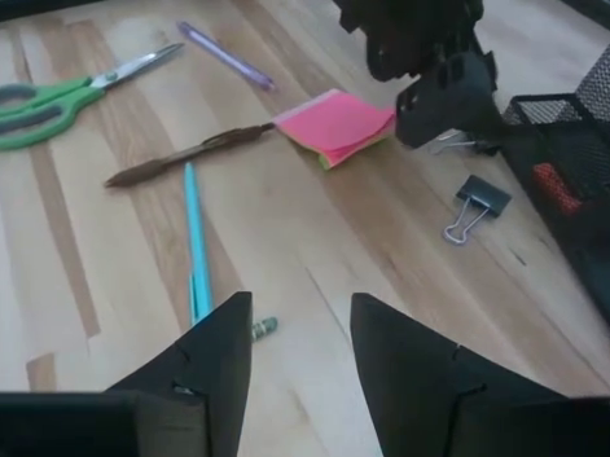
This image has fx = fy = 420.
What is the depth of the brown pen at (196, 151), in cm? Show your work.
Physical span ≈ 14.3 cm
Edge pixels: (105, 186), (273, 123)
Span in pixels = √((273 − 105)² + (186 − 123)²) = 179 px
Depth = focal length × physical span / span in pixels = 420 × 14.3 / 179 = 33.6 cm
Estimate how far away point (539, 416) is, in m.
0.044
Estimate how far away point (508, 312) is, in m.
0.267
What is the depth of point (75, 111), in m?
0.356
